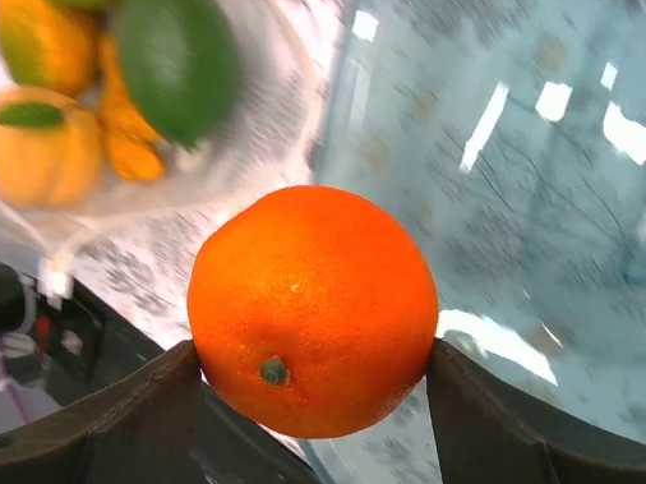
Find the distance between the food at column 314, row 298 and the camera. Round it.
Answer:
12 cm.
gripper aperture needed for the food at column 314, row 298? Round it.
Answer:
7 cm.
